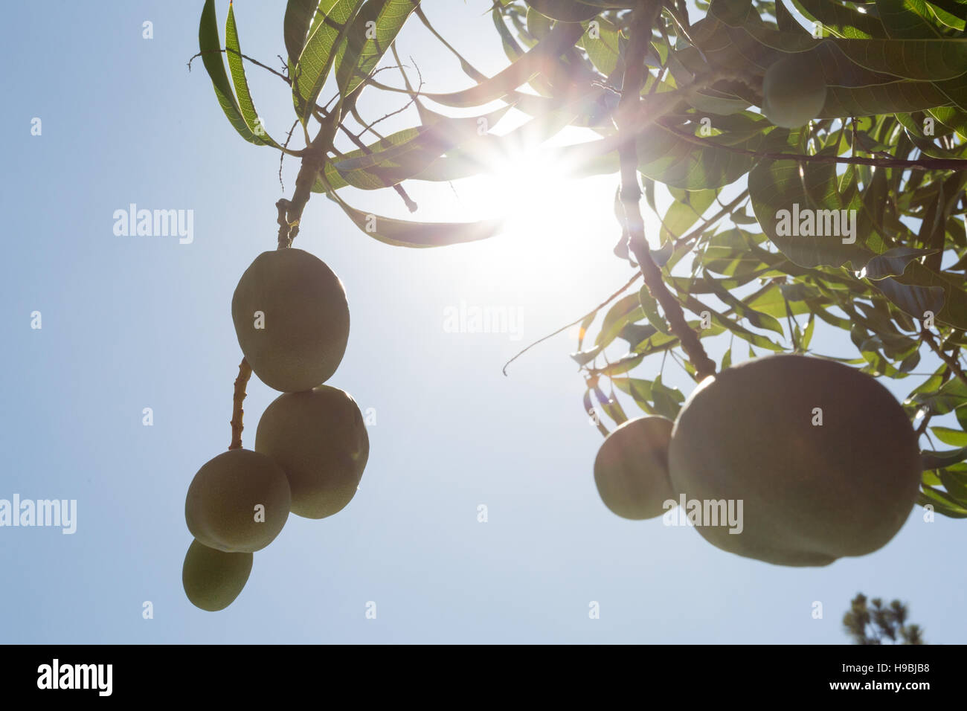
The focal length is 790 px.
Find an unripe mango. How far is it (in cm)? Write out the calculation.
Location: (798, 459)
Opposite edges: (672, 433), (918, 486)
Apparent size = sqrt((918 - 672)**2 + (486 - 433)**2) = 252 px
True size ~ 10.5 cm
Distance = focal length * true size / apparent size = 790 * 10.5 / 252 = 32.9 cm
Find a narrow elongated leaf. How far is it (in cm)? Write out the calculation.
Location: (509, 73)
Opposite edges: (381, 88), (582, 32)
Apparent size = sqrt((582 - 381)**2 + (88 - 32)**2) = 209 px
True size ~ 13.2 cm
Distance = focal length * true size / apparent size = 790 * 13.2 / 209 = 49.9 cm
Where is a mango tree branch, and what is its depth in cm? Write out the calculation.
Location: (238, 404)
Opposite edges: (234, 448), (244, 358)
Apparent size = sqrt((244 - 234)**2 + (448 - 358)**2) = 91 px
True size ~ 5.3 cm
Distance = focal length * true size / apparent size = 790 * 5.3 / 91 = 46.0 cm
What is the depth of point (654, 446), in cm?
44.5
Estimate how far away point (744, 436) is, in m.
0.333
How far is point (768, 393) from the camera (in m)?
0.336
